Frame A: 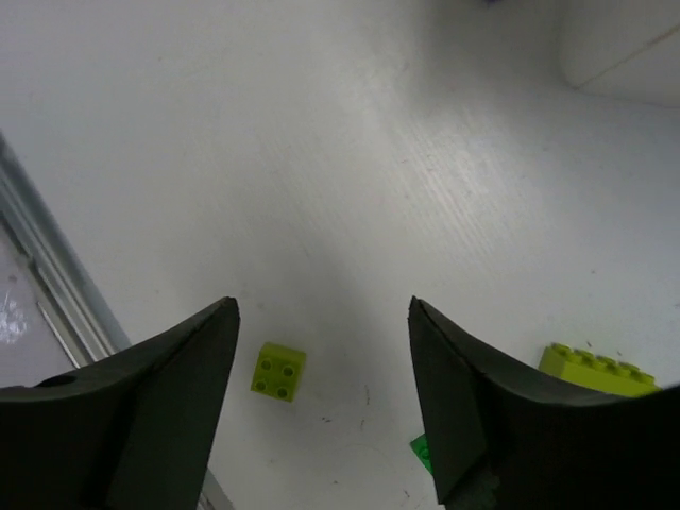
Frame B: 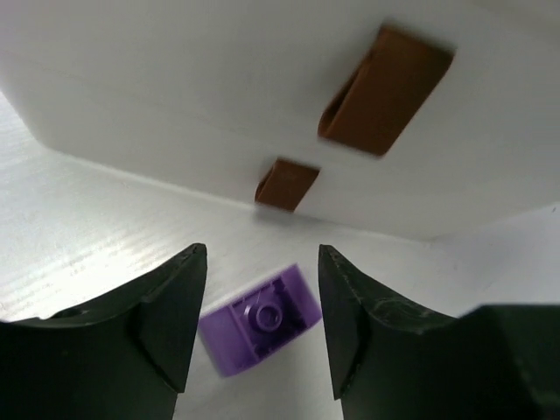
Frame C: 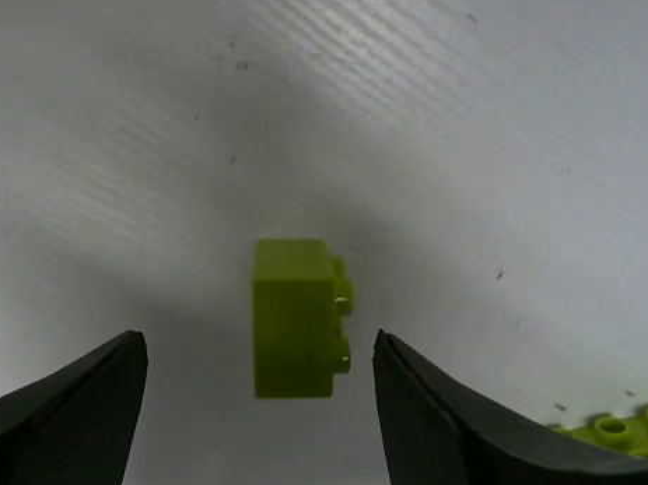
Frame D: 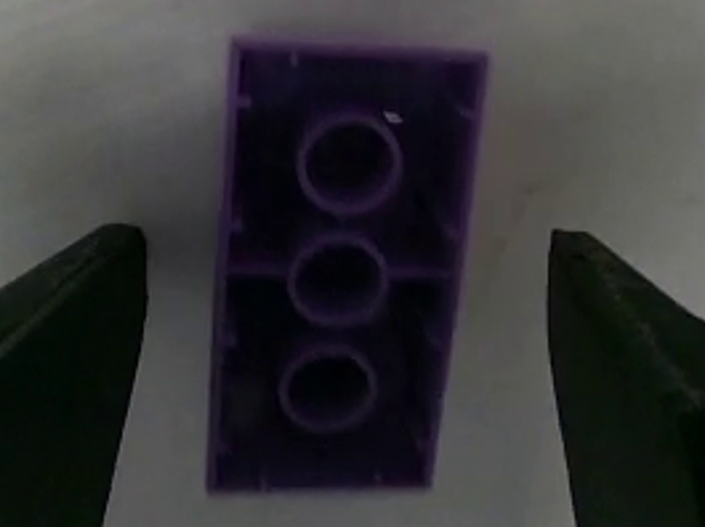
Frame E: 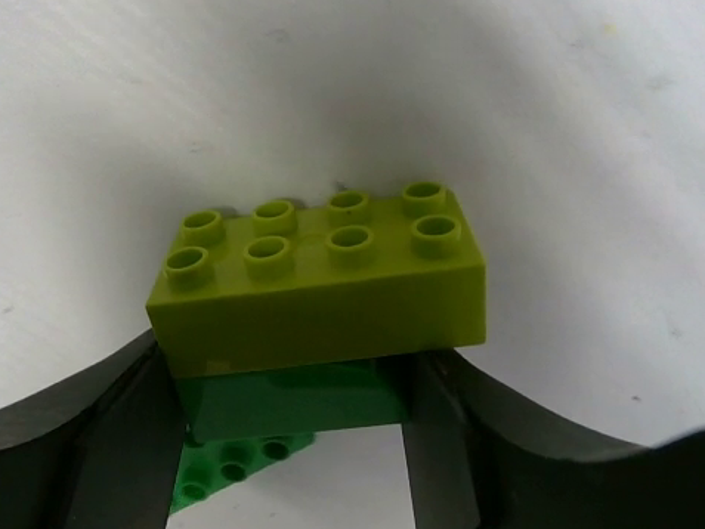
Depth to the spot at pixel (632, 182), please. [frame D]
roughly 15.9 centimeters
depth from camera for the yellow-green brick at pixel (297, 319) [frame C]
roughly 12.4 centimeters
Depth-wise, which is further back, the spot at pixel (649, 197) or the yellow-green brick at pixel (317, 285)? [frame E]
the spot at pixel (649, 197)
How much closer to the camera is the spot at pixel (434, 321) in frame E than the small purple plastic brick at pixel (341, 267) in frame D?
2.8 centimeters
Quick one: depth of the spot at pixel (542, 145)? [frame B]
roughly 11.7 centimeters
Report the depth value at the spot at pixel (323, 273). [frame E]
roughly 10.6 centimeters
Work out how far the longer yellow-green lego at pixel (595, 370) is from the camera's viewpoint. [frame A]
roughly 26.1 centimeters
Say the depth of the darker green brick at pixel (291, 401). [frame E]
roughly 12.2 centimeters
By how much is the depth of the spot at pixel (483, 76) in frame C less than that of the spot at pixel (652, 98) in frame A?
11.2 centimeters
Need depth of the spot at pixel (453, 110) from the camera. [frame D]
roughly 12.9 centimeters
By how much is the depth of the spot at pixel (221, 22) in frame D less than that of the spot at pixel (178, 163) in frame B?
2.5 centimeters
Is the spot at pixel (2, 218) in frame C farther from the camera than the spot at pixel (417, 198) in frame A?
nope
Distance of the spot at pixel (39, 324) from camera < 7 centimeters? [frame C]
nope
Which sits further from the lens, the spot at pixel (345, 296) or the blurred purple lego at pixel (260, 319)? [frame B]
the blurred purple lego at pixel (260, 319)
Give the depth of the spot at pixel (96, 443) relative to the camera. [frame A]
roughly 6.3 centimeters
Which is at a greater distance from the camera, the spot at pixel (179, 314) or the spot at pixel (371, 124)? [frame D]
the spot at pixel (179, 314)
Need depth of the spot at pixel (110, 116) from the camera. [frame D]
roughly 14.4 centimeters
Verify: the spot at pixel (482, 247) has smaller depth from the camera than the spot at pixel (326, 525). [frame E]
yep
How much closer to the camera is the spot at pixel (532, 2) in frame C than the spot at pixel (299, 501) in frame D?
3.6 centimeters
